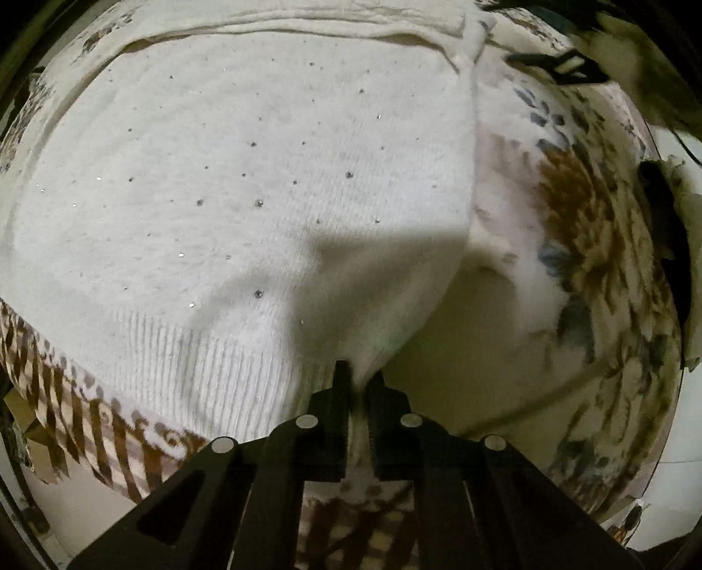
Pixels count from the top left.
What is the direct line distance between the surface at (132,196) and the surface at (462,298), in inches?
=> approx. 7.6 inches
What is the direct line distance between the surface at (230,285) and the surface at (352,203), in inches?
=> approx. 2.8 inches
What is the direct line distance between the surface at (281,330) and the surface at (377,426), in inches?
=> approx. 2.5 inches
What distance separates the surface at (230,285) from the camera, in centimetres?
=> approx. 11.9 centimetres
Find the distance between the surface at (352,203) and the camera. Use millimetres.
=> approx. 129 millimetres
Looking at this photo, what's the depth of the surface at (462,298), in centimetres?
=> approx. 12.9 centimetres
